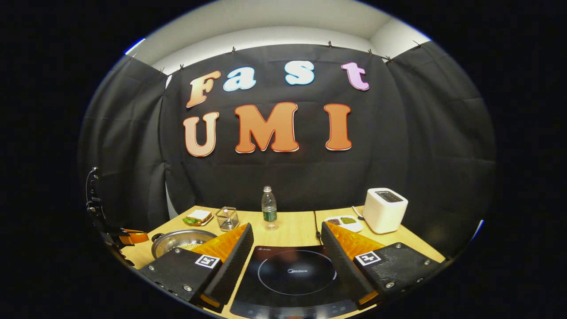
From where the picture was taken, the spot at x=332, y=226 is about 13.0 cm away.
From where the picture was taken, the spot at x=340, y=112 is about 80.5 cm away.
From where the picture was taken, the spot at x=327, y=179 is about 84.7 cm away.
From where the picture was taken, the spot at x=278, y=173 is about 86.4 cm away.
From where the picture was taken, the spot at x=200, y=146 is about 82.4 cm away.
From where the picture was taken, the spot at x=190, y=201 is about 87.8 cm away.
